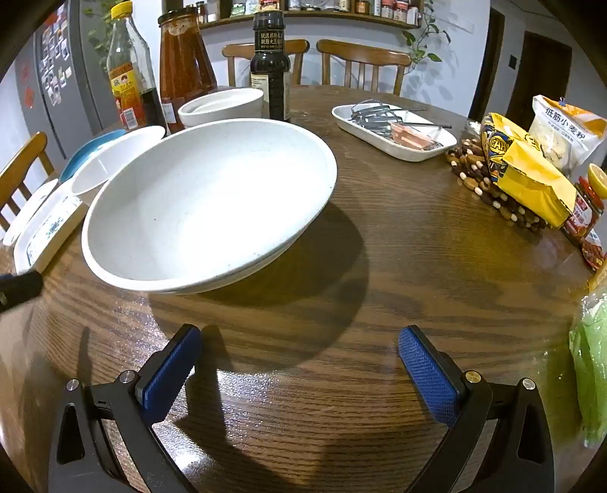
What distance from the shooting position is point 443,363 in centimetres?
7.2

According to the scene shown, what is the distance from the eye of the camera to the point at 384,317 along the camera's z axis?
122 millimetres

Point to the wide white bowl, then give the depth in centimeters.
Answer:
(208, 205), 16.1 centimeters

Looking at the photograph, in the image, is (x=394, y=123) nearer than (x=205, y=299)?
No

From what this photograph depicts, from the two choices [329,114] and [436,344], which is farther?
[329,114]

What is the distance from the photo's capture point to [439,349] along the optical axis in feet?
0.359

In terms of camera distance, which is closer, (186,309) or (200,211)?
(186,309)

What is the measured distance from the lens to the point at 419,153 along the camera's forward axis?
0.207 m

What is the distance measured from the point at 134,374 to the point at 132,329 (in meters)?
0.066

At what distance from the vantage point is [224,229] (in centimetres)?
15.2

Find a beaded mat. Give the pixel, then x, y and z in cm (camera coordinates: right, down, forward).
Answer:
(489, 189), at (20.6, -7.6, 18.7)

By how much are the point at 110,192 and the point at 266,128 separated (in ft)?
0.378

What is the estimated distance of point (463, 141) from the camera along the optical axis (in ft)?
0.751

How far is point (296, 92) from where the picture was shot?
1.314ft

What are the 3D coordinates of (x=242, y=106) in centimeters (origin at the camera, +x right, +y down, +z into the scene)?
(-5.0, -12.9, 16.2)

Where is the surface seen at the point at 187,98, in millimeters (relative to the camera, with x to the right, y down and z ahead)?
(-132, -188, 200)

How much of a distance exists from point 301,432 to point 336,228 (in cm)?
13.0

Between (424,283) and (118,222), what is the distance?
0.648 ft

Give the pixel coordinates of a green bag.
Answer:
[592,372]

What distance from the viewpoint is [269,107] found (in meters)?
0.224
